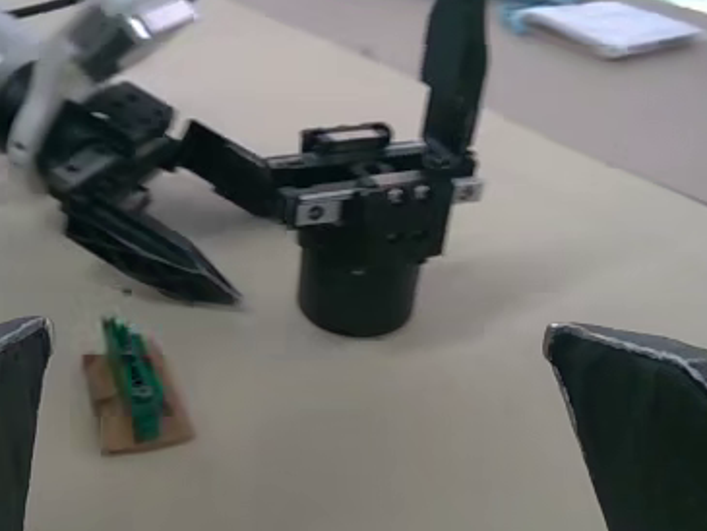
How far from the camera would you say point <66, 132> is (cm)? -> Around 29.7cm.
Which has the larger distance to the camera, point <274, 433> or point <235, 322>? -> It would be point <235, 322>.
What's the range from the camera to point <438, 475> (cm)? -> It's about 23.7cm away.
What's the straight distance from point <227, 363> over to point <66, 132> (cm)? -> Approximately 11.7cm.
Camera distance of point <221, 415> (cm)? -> Point <221, 415> sits about 24.7cm away.
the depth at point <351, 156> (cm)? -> Depth: 27.5cm.
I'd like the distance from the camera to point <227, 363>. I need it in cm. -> Somewhere near 26.9cm.
